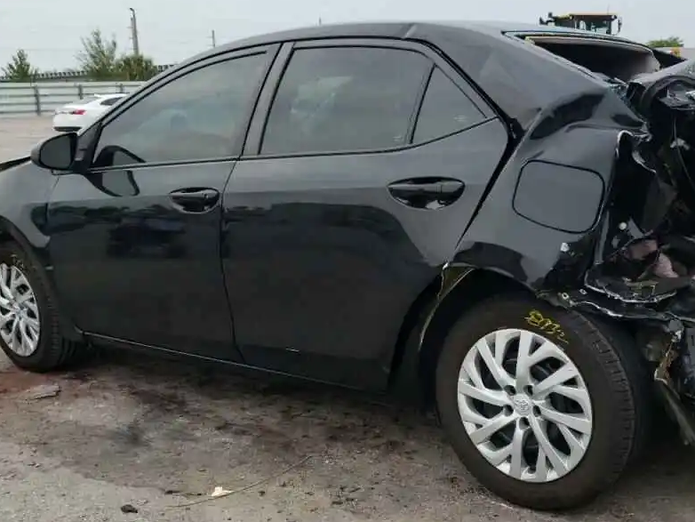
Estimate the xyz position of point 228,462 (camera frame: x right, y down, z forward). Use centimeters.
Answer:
(-48, 82, 388)

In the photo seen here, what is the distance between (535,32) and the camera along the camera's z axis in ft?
12.1

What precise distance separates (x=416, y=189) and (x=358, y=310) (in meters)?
0.53

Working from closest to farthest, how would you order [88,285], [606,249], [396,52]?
[606,249], [396,52], [88,285]

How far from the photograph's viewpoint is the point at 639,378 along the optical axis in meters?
2.97

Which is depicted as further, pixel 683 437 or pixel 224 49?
pixel 224 49

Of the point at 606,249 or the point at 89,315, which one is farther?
the point at 89,315

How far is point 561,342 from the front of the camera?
119 inches

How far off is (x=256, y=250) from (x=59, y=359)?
1722mm

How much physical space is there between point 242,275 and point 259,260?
12 centimetres

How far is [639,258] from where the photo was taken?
3132 mm

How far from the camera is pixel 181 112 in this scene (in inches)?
170

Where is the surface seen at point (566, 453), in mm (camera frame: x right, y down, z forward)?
(738, 648, 3123)

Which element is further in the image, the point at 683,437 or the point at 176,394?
the point at 176,394

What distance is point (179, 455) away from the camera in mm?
3980

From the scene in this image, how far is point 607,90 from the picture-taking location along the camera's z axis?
3124mm

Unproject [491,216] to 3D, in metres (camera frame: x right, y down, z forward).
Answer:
(0.48, -0.15, 3.13)

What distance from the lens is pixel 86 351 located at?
17.0ft

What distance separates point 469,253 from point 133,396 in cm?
226

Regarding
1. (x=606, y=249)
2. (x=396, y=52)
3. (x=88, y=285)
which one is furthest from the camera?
(x=88, y=285)

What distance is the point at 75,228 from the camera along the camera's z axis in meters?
4.59

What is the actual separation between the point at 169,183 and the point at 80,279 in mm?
801

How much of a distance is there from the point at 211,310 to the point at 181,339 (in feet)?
0.93
